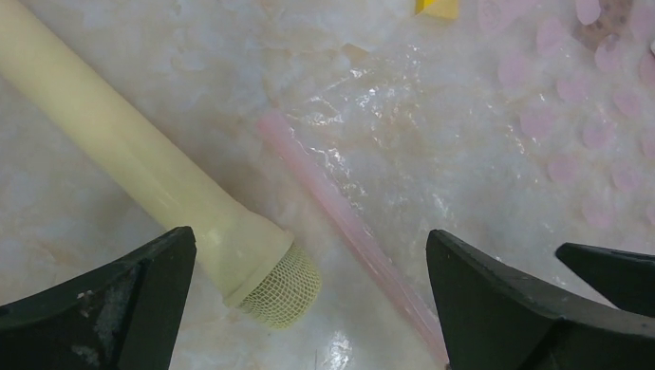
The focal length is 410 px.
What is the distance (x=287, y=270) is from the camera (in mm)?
197

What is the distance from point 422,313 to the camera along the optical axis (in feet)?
0.869

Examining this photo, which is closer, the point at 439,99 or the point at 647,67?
the point at 439,99

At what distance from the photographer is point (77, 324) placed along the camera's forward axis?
0.071 meters

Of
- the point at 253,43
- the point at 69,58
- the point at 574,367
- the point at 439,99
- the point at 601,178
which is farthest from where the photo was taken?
the point at 601,178

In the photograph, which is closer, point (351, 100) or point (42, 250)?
point (42, 250)

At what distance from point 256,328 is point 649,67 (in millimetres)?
356

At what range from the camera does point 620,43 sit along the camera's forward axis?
1.060 feet

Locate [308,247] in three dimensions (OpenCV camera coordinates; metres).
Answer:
(-0.012, 0.037, 0.246)

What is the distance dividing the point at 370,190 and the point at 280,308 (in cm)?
9.8

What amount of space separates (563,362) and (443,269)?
2.34 inches

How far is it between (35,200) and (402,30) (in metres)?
0.240

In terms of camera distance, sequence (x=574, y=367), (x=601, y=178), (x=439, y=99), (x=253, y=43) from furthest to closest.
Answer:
(x=601, y=178) → (x=439, y=99) → (x=253, y=43) → (x=574, y=367)

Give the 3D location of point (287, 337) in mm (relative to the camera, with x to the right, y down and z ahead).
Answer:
(-24, 90, 239)

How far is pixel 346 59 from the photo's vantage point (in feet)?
0.853

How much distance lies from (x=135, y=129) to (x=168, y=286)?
4.17 inches

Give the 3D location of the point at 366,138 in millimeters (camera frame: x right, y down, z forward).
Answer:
(24, -29, 260)

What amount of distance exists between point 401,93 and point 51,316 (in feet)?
0.783

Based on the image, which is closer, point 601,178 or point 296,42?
point 296,42

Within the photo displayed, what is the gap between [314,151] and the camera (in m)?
0.250

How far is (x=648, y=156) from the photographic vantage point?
327mm

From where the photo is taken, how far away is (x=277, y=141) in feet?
0.801

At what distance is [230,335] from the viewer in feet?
0.755
